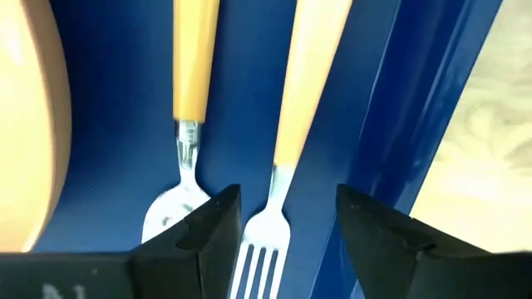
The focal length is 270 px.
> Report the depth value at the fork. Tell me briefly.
About 98mm from the camera.
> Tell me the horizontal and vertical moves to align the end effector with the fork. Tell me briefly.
Translate 9mm right and 68mm up.
